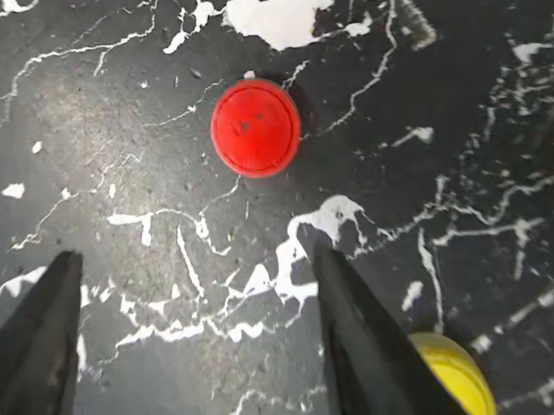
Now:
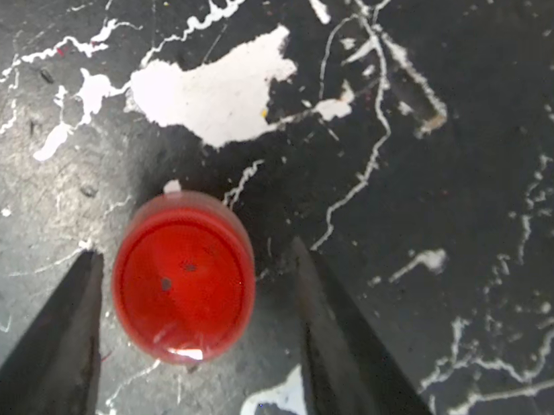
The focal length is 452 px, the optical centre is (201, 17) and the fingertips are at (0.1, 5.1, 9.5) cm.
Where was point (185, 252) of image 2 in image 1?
[255, 112]
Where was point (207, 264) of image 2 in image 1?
[270, 120]
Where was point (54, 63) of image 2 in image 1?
out of view
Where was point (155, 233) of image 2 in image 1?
[237, 99]
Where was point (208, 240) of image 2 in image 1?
[270, 106]
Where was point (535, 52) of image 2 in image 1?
out of view
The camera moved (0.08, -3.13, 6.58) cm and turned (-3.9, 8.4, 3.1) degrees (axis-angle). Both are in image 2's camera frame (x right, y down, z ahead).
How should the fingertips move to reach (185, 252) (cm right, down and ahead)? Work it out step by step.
In image 1: (255, 112)
Lens distortion: small
With the camera's turn undone = (255, 112) rotated by (3.9, -8.4, -3.1) degrees = (192, 78)
Shift in y = 78 − 252 = -174 px
Pixels from centre = 78 − 17 = 61 px
Depth = (focal length × move down − pixels from centre × move ahead) ÷ shift = (452 × (-3.13) − 61 × 6.58) ÷ (-174) = (-1414.76 − 401.38) ÷ (-174) = -1816.14 ÷ (-174) = 10.4 cm
Right of the camera ≈ -0.4 cm
Down from the camera ≈ 5.0 cm
From the fingertips = (right, down, depth) − fingertips = (-0.4, 5.0, 10.4) − (0.1, 5.1, 9.5) = (-0.5, -0.1, 0.9) cm
Between the fingers? maybe
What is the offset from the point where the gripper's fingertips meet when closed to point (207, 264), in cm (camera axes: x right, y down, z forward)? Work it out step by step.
In image 1: (270, 120)
Lens distortion: small
With the camera's turn undone = (270, 120) rotated by (3.9, -8.4, -3.1) degrees = (207, 85)
Shift in y = 85 − 264 = -179 px
Pixels from centre = 85 − 17 = 68 px
Depth = (focal length × move down − pixels from centre × move ahead) ÷ shift = (452 × (-3.13) − 68 × 6.58) ÷ (-179) = (-1414.76 − 447.44) ÷ (-179) = -1862.2 ÷ (-179) = 10.4 cm
Right of the camera ≈ 0.2 cm
Down from the camera ≈ 5.3 cm
From the fingertips = (right, down, depth) − fingertips = (0.2, 5.3, 10.4) − (0.1, 5.1, 9.5) = (0.1, 0.2, 0.9) cm
Between the fingers? maybe
